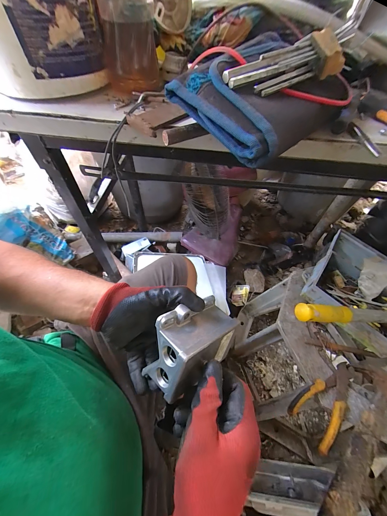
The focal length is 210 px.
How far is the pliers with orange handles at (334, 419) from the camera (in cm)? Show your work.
Opposite edges: (288, 413), (349, 366)
Physical size ≈ 14.8 cm
Size in pixels = √((349 − 288)² + (413 − 366)²) = 77 px
Depth = focal length × physical size / size in pixels = 210 × 14.8 / 77 = 40.4 cm
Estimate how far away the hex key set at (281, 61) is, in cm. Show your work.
Opposite edges: (225, 84), (356, 30)
Physical size ≈ 16.1 cm
Size in pixels = √((356 − 225)² + (84 − 30)²) = 142 px
Depth = focal length × physical size / size in pixels = 210 × 16.1 / 142 = 23.8 cm
